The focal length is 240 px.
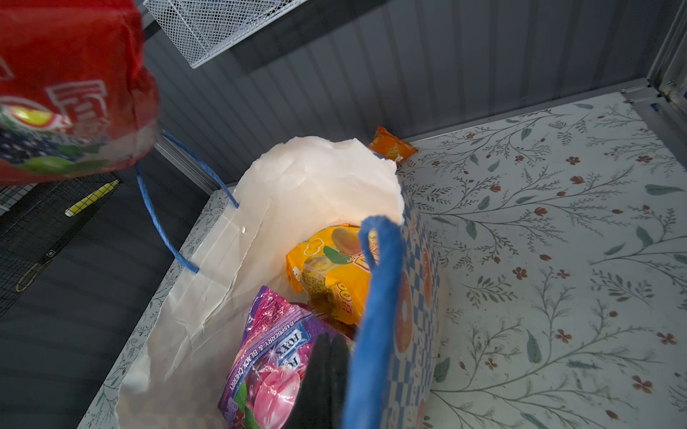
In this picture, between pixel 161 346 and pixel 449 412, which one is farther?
pixel 449 412

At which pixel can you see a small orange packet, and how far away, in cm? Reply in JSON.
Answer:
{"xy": [392, 147], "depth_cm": 56.5}

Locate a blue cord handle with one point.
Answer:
(379, 297)

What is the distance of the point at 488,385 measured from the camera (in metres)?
0.291

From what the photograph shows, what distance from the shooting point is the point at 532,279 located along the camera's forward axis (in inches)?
13.01

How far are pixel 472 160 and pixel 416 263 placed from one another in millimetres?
414

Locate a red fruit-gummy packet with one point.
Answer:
[67,85]

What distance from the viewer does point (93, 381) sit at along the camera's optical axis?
617mm

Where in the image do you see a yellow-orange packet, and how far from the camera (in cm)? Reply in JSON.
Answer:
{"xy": [335, 271], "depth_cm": 27.2}

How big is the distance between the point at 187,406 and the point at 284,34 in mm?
590

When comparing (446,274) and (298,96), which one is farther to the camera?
(298,96)

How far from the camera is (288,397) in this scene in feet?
0.646

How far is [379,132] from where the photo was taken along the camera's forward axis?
60.8 cm

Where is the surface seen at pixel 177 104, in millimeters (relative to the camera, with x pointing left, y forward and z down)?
(450, 706, -286)

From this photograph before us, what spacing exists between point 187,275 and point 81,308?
2.122 ft

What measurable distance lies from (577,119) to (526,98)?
0.107m

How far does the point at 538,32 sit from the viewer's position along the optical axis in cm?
42.4

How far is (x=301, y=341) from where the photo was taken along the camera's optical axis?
21.5 cm

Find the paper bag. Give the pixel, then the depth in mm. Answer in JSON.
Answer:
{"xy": [297, 193], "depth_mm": 308}

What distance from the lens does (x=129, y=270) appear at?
0.707 meters

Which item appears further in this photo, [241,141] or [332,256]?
[241,141]

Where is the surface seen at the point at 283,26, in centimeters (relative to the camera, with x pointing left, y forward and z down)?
(9.8, 49.7, -35.2)
